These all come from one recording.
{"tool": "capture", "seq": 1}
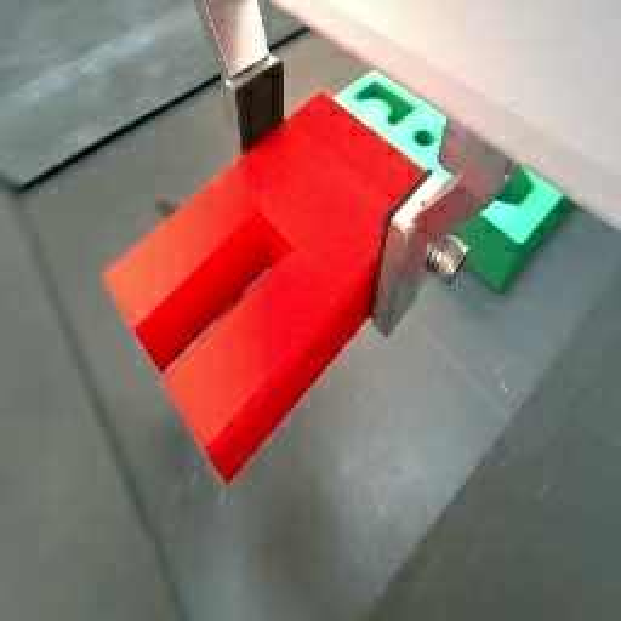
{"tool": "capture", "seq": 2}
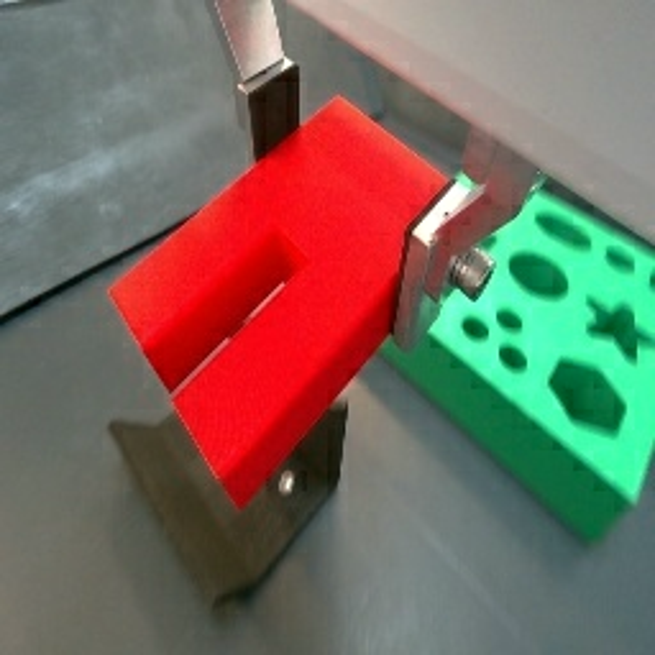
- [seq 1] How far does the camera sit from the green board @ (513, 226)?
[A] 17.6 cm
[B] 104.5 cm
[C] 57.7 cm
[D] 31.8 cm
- D
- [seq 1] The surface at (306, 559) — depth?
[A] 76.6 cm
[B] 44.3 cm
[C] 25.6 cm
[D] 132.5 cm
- C
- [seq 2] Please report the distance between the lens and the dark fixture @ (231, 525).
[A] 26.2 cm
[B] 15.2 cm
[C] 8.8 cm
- A
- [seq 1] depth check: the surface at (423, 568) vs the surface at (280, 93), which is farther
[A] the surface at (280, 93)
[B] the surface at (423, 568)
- B
